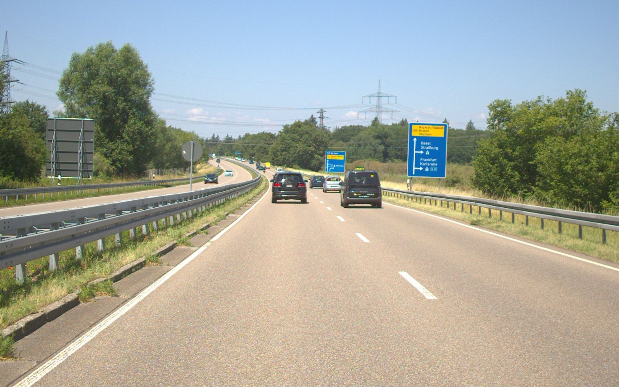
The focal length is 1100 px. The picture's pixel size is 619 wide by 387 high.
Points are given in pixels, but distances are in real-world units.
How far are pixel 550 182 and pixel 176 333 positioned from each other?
37.0 m

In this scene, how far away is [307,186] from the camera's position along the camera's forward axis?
58.6 m

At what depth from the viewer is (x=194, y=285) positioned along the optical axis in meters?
15.5

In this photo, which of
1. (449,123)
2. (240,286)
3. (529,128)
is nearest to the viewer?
(240,286)

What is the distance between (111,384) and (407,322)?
4.33 metres

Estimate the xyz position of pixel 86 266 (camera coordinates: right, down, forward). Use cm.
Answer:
(-341, 118, 1702)

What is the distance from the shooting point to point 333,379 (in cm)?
838

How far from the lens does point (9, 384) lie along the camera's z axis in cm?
814

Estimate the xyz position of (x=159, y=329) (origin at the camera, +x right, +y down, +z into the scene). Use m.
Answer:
(-1.47, 1.39, 11.00)

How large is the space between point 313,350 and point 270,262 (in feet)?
32.8

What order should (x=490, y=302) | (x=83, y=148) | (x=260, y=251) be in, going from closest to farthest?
(x=490, y=302), (x=260, y=251), (x=83, y=148)

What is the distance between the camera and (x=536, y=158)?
182 feet

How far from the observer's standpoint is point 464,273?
58.2 ft

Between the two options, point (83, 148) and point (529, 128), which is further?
point (83, 148)

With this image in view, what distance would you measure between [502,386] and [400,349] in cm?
181

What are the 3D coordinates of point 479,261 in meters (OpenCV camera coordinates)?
(3.17, 1.32, 20.31)

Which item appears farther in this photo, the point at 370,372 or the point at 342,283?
the point at 342,283

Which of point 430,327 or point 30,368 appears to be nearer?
point 30,368

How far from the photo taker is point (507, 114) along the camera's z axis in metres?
55.5

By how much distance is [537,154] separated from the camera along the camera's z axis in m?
54.1

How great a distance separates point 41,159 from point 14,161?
80.8 inches

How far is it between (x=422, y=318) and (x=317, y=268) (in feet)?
20.9

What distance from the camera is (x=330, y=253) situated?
71.7 feet
